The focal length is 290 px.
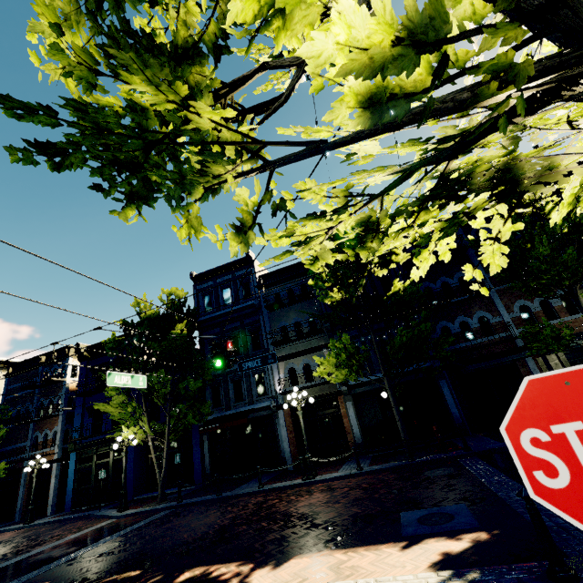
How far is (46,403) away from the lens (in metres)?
23.6

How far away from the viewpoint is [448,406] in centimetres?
1462

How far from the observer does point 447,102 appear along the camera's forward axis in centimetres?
118

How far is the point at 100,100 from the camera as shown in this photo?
7.57 ft

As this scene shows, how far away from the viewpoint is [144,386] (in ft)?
35.8

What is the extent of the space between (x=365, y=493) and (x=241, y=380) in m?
11.7

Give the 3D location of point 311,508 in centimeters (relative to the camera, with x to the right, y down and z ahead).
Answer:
(58, 620, 831)

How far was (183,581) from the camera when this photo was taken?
5.48m

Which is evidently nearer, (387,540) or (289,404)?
(387,540)

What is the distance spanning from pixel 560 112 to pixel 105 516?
68.0ft

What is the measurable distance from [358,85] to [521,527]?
677 centimetres

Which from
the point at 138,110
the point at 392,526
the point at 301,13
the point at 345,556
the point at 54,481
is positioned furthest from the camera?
the point at 54,481

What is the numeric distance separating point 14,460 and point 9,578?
20708 mm

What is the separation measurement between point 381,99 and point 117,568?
10376mm

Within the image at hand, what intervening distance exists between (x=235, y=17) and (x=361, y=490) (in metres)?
11.0

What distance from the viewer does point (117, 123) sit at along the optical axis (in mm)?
1409

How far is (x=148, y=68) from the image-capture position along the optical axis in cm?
109

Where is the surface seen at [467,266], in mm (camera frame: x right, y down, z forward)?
(1581, -225, 2615)

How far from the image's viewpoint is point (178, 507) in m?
12.7

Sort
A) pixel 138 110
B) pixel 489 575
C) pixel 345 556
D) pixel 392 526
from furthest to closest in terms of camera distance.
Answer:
pixel 392 526 > pixel 345 556 > pixel 489 575 > pixel 138 110

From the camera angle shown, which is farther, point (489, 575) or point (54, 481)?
point (54, 481)

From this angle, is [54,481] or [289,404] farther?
[54,481]

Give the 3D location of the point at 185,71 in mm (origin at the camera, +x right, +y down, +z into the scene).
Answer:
(-636, -1318, 1747)
